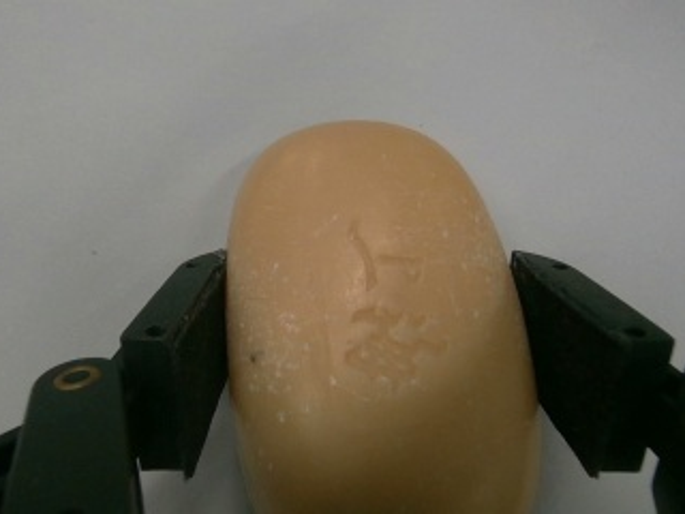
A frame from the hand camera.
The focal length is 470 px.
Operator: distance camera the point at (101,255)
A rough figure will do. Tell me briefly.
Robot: Around 11 cm.
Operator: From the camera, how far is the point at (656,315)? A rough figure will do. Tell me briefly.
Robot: Maybe 11 cm.
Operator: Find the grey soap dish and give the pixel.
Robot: This photo doesn't show any grey soap dish.
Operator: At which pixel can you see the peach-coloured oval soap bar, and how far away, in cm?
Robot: (382,330), 7 cm
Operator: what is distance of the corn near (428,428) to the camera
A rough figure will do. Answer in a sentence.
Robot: I can't tell, because I don't see any corn.
